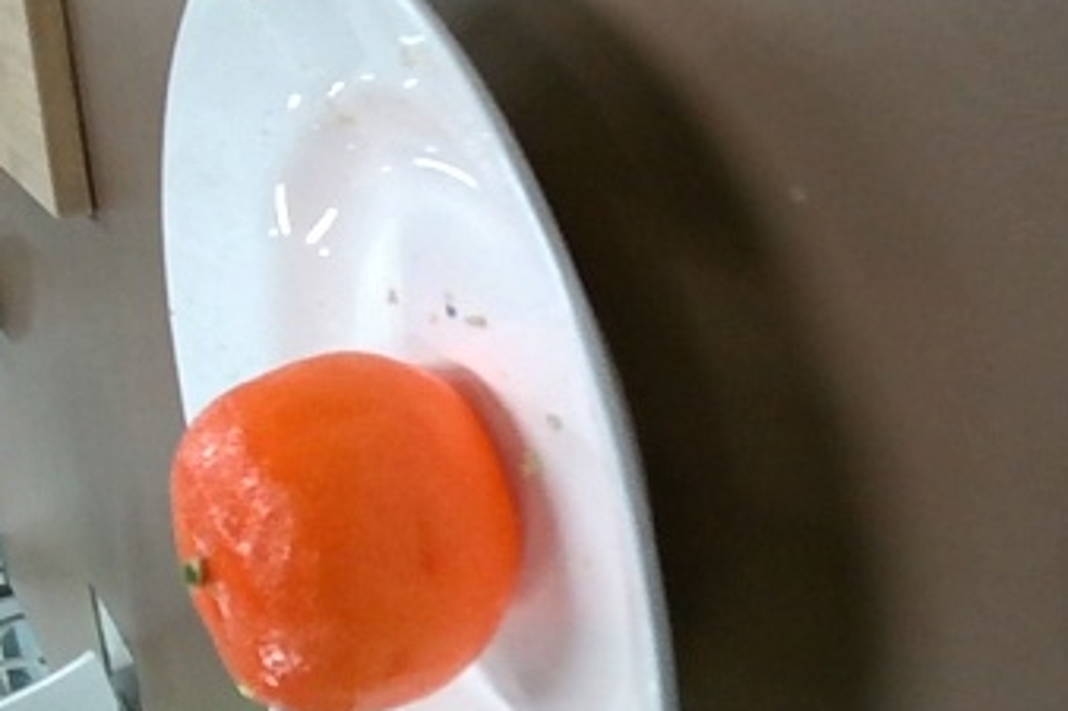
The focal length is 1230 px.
Input: Would the fruit near (x=345, y=507) make it through a 40 mm-wide passage?
Output: no
Input: From the camera, how far is the plate near (x=352, y=194)?
Output: Maybe 268 mm.
